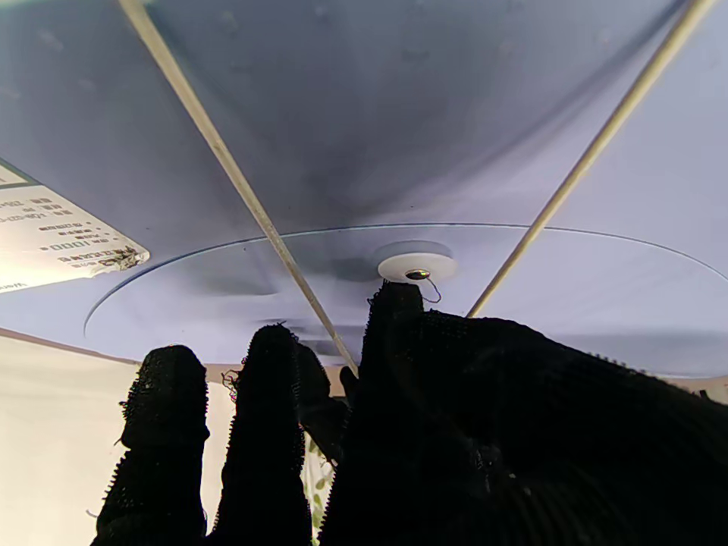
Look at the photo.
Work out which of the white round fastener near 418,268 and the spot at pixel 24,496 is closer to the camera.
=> the white round fastener near 418,268
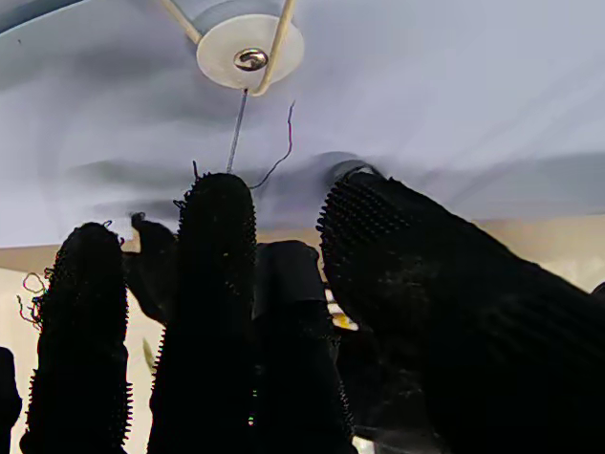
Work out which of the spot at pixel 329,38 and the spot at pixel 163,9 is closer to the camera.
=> the spot at pixel 163,9
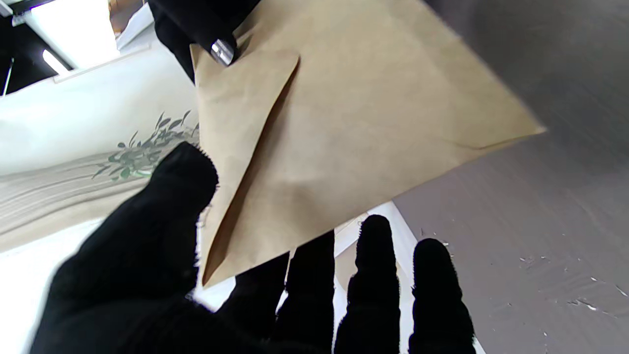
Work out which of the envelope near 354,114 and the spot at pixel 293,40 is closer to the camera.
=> the envelope near 354,114
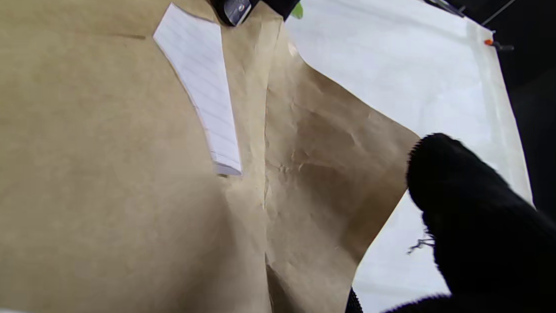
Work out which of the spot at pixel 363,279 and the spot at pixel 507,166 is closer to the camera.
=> the spot at pixel 363,279
